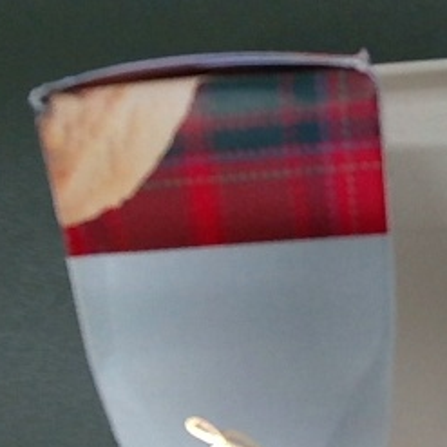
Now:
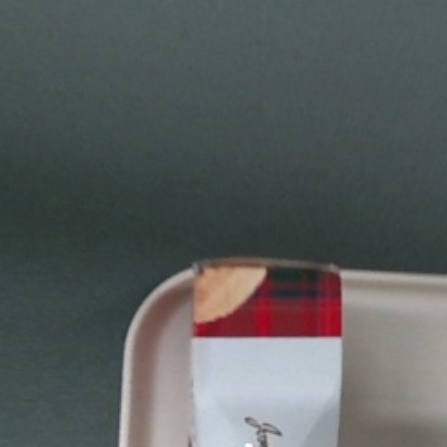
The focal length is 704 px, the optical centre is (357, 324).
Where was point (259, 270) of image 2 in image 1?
moved
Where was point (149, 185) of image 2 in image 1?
out of view
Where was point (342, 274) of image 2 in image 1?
[376, 73]
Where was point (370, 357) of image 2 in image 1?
[425, 178]
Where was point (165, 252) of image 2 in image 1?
hidden
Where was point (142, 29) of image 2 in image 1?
out of view
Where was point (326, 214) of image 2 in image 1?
[348, 1]
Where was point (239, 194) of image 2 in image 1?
out of view
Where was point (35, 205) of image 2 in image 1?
out of view
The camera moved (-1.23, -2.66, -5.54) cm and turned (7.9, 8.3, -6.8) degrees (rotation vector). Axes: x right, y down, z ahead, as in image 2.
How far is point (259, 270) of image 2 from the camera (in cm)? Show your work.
Same point in image 1: it moved, so can't triangulate
Depth by eye ≈ 16.5 cm
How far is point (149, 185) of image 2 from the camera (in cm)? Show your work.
Same point in image 1: out of view, so can't triangulate
Depth by eye ≈ 27.1 cm
